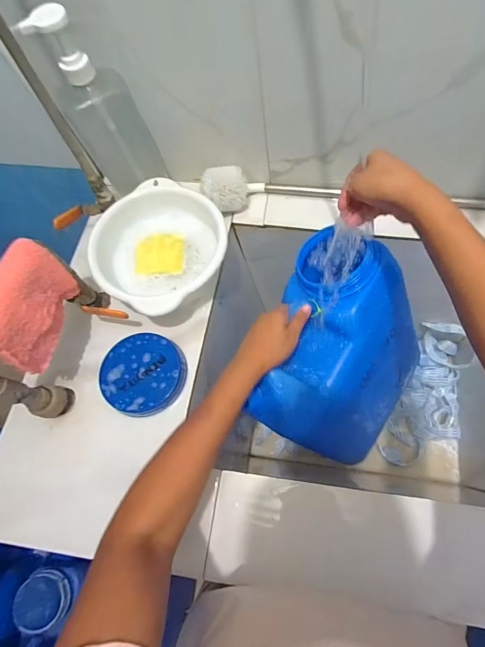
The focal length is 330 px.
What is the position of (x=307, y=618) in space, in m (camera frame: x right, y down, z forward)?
(0.059, 0.264, 0.278)

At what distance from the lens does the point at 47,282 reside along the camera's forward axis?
17.94 inches

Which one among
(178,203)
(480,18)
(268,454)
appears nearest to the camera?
(480,18)

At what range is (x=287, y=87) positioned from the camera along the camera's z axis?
46.6 centimetres

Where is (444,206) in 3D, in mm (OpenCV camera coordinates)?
(181, -103, 285)

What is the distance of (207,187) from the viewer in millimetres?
574

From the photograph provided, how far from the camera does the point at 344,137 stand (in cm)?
50.5

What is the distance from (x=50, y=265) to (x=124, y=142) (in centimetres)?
21.8

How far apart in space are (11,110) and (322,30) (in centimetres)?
86.6

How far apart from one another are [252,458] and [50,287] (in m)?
0.58

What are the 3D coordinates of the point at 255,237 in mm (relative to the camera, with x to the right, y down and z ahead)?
(34, -176, 714)

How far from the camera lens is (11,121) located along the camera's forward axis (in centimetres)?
95.1

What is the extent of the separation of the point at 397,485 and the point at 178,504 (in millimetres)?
636

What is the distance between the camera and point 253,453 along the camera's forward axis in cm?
81.9

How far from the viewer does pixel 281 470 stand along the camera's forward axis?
79.3 cm

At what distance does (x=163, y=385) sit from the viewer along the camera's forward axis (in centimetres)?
49.0

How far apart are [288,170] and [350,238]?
0.763ft

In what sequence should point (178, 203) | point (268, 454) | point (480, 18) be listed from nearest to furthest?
1. point (480, 18)
2. point (178, 203)
3. point (268, 454)

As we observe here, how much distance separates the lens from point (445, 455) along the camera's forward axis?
0.74 m

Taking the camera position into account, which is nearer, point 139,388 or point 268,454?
point 139,388

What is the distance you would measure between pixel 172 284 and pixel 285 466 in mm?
524

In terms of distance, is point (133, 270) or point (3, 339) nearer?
point (3, 339)

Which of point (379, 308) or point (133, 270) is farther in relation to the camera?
point (133, 270)
